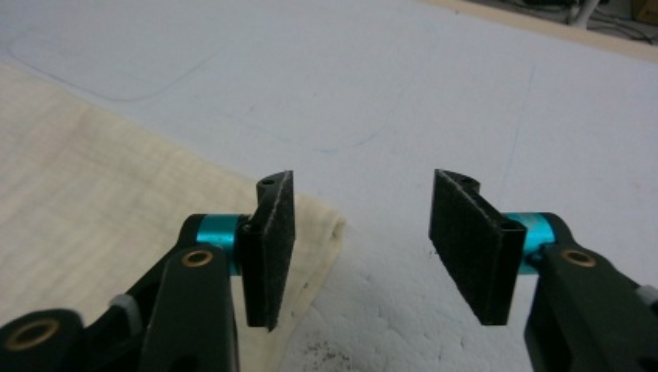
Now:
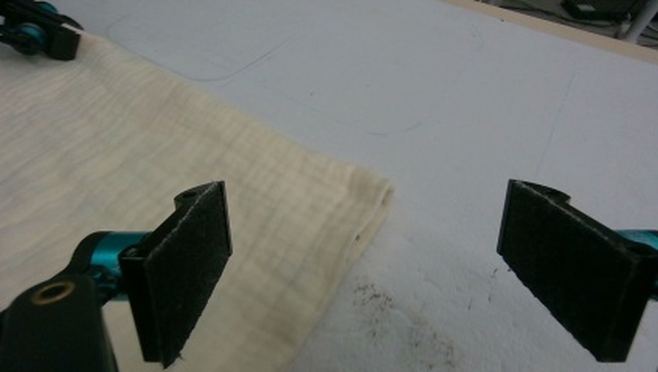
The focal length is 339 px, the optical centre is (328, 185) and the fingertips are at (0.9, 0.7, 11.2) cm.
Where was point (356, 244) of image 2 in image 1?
[304, 292]
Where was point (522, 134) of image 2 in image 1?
[485, 138]
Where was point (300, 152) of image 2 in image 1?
[234, 184]
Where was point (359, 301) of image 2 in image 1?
[310, 365]
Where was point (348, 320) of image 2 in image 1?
out of view
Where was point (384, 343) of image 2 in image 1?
out of view
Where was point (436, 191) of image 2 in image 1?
[395, 216]
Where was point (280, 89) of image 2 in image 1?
[212, 107]
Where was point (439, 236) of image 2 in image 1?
[401, 270]
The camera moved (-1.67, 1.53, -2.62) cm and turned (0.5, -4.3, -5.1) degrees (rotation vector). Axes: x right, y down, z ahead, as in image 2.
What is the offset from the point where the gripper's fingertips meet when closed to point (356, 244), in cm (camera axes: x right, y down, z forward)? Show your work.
In image 1: (304, 292)
Lens distortion: small
Corrected for the turn = (304, 292) rotated by (-0.5, 4.3, 5.1) degrees = (320, 293)
Shift in y = 293 - 244 = 49 px
Pixels from centre = 293 - 185 = 108 px
Depth = (focal length * move down - pixels from centre * move ahead) / shift = (339 * 1.53 - 108 * (-2.62)) / 49 = (518.67 - (-282.96)) / 49 = 801.63 / 49 = 16.4 cm
Right of the camera = (x - centre x) * depth / focal length = (356 - 328) * 16.4 / 339 = 1.4 cm
Down from the camera = (y - centre y) * depth / focal length = (244 - 185) * 16.4 / 339 = 2.9 cm
From the fingertips = (right, down, depth) - fingertips = (1.4, 2.9, 16.4) - (0.9, 0.7, 11.2) = (0.5, 2.2, 5.2) cm
Would the fingertips close on that exact spot? no
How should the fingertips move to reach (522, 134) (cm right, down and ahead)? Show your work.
In image 1: (485, 138)
Lens distortion: small
Corrected for the turn = (485, 138) rotated by (-0.5, 4.3, 5.1) degrees = (520, 155)
Shift in y = 155 - 134 = 21 px
Pixels from centre = 155 - 185 = -30 px
Depth = (focal length * move down - pixels from centre * move ahead) / shift = (339 * 1.53 - (-30) * (-2.62)) / 21 = (518.67 - 78.6) / 21 = 440.07 / 21 = 21.0 cm
Right of the camera = (x - centre x) * depth / focal length = (522 - 328) * 21.0 / 339 = 12.0 cm
Down from the camera = (y - centre y) * depth / focal length = (134 - 185) * 21.0 / 339 = -3.2 cm
From the fingertips = (right, down, depth) - fingertips = (12.0, -3.2, 21.0) - (0.9, 0.7, 11.2) = (11.1, -3.9, 9.8) cm
Would the fingertips close on that exact spot? no
